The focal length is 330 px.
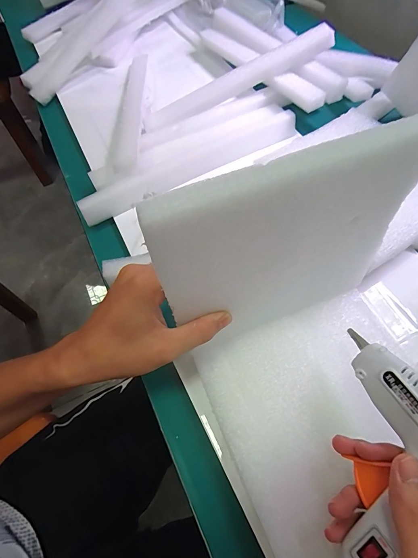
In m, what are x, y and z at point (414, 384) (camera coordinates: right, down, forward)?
(0.130, 0.067, 0.207)

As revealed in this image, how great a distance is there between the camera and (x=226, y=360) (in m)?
0.29

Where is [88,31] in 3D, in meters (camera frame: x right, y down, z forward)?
(-0.195, -0.402, 0.530)

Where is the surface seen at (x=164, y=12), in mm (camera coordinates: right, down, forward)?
(-89, -533, 653)

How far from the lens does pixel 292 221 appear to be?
198 mm

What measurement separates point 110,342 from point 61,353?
4.6cm

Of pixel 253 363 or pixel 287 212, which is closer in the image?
pixel 287 212

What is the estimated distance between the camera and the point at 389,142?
0.17 m

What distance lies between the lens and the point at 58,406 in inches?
27.62

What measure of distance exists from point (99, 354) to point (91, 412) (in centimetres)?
34.8

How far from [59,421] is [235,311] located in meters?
0.42

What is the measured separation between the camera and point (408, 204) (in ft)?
1.12

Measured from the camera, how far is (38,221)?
147.4 centimetres

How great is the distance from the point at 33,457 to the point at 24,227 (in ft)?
4.11

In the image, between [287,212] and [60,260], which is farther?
[60,260]

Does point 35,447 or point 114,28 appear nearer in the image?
point 35,447

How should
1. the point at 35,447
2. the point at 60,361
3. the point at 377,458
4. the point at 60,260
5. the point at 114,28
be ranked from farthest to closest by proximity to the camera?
1. the point at 60,260
2. the point at 114,28
3. the point at 35,447
4. the point at 60,361
5. the point at 377,458

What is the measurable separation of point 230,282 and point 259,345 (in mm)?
91

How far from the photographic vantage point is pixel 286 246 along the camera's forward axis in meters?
0.22

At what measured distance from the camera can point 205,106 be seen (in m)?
0.47

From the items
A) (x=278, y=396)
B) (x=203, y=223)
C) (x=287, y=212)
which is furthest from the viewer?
(x=278, y=396)

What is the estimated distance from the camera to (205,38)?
58.2 centimetres

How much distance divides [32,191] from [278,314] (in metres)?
1.72
